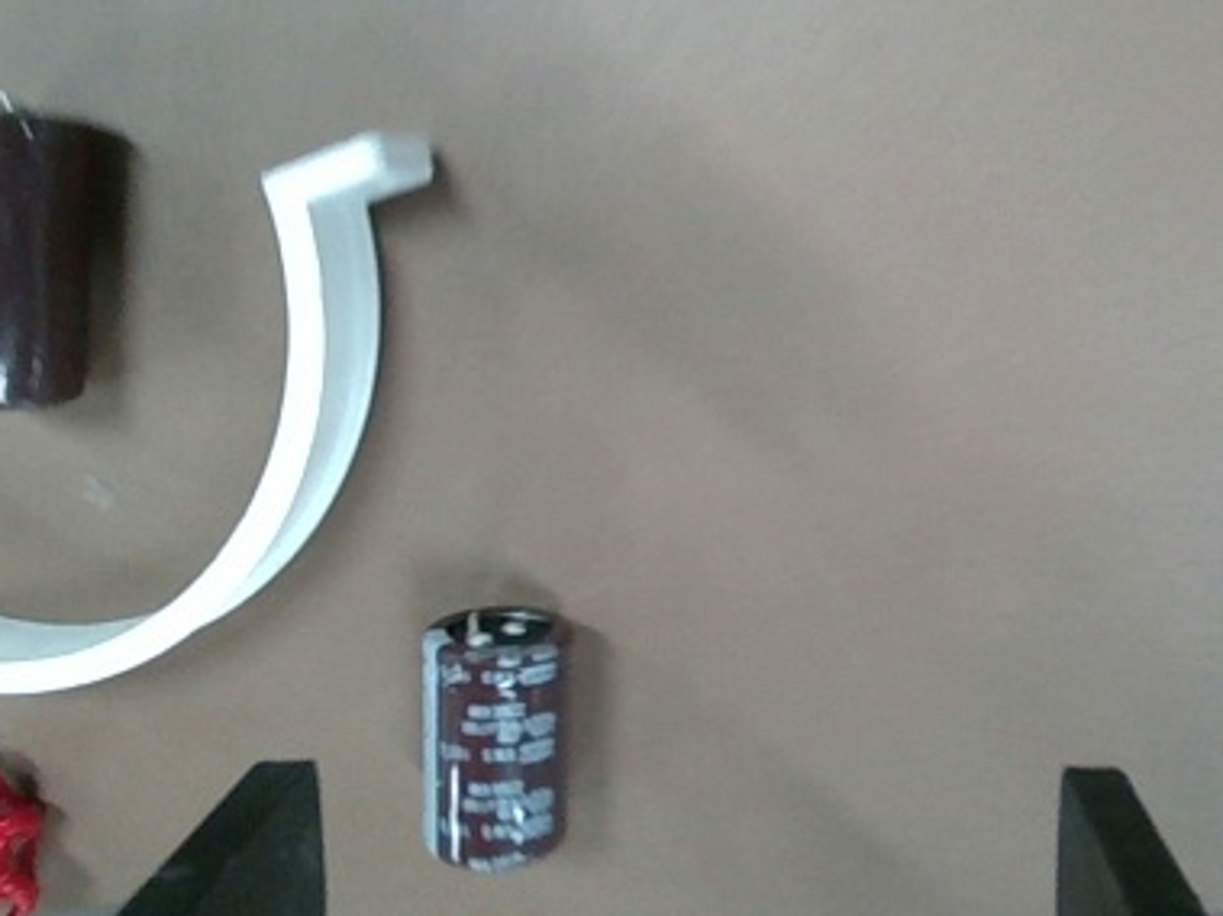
With scissors working up from the picture's bottom, which of the white curved strip or the electrolytic capacitor do they reach first?
A) the electrolytic capacitor
B) the white curved strip
Answer: A) the electrolytic capacitor
Which way, left or right, is the wrong direction to pan the camera to centre the white curved strip?
A) right
B) left
Answer: A) right
Which side of the white curved strip do I nudge, left or right, so it ends up farther from the middle of the image?
A) right
B) left
Answer: A) right
